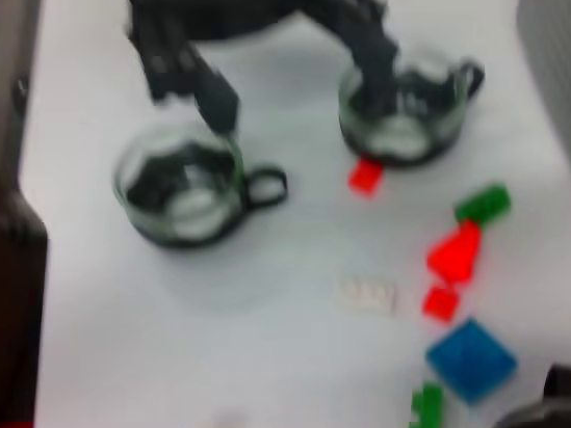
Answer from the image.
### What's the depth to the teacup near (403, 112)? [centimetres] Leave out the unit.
40.7

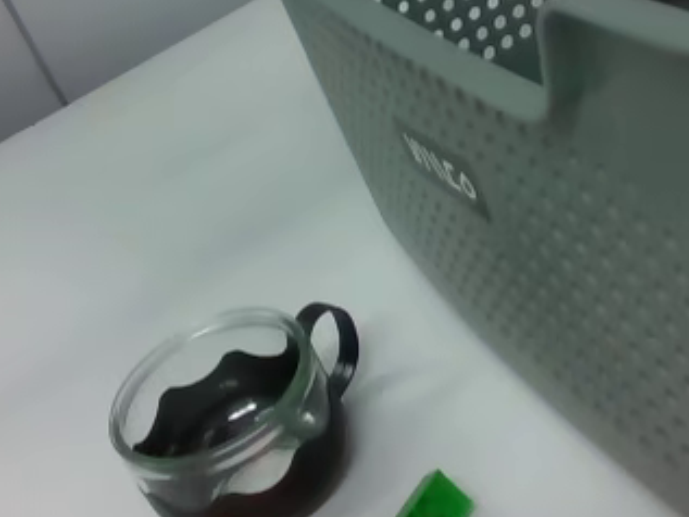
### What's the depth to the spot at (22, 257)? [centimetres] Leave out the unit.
67.3

